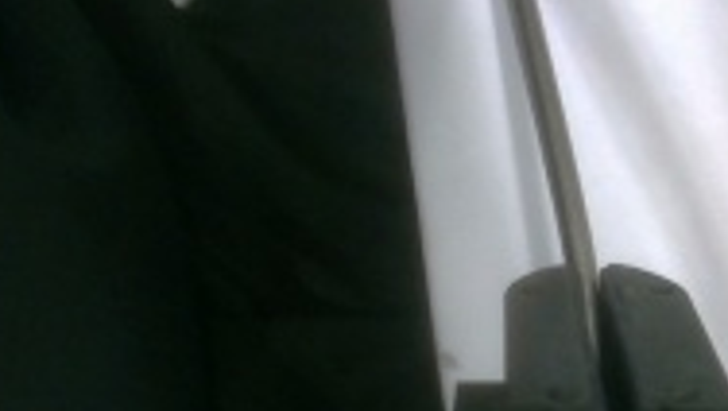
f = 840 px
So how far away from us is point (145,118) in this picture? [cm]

~22.7 cm.

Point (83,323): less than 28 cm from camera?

Yes.

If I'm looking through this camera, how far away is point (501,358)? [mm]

~142 mm.

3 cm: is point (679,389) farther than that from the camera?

Yes.

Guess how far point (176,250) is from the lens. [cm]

~21.8 cm.

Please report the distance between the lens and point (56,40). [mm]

~228 mm.

